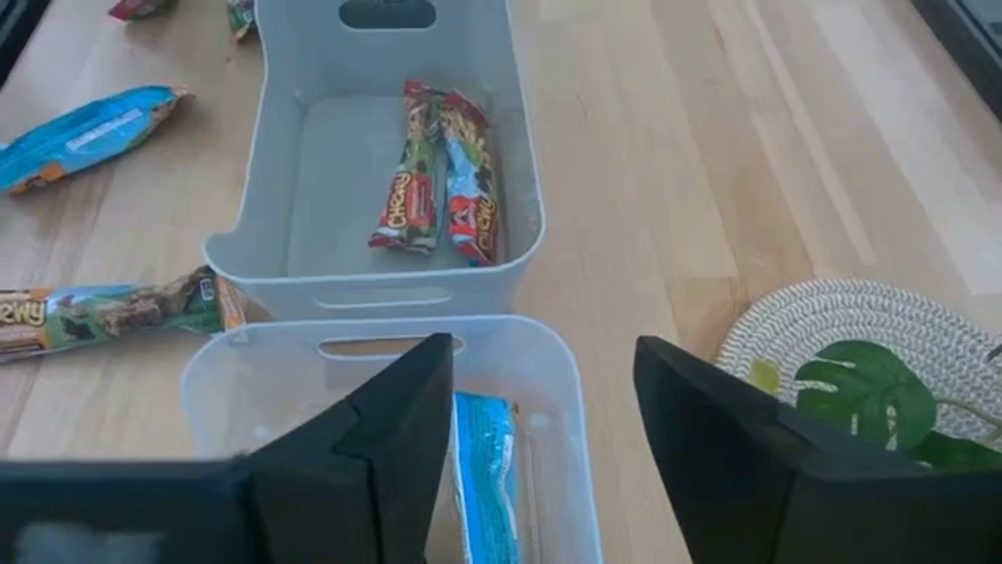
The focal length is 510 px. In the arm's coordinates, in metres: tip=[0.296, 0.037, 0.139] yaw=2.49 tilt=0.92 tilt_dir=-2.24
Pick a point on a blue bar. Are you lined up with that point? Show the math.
Blue bar: pixel (486, 470)
Where the gripper would land if lowered vertically: (516, 485)
Gap right in the image ≈ -0.014 m
Gap up in the image ≈ 0.005 m
Image right, in the arm's axes = (cos(yaw), sin(yaw)) = (cos(2.49), sin(2.49)) = (-0.795, 0.606)
Image up, in the arm's axes = (-sin(yaw), cos(yaw)) = (-0.606, -0.795)
Move = gap right * image right + gap up * image up = -0.014 * (-0.795, 0.606) + 0.005 * (-0.606, -0.795) = (0.008, -0.012) m
New position = tip + move = (0.296, 0.037) + (0.008, -0.012) = (0.304, 0.025) m
Distance to move = sqrt(0.008^2 + (-0.012)^2) = 0.014 m
Lined up (within 0.02 m)? 0.014 < 0.02, so yes
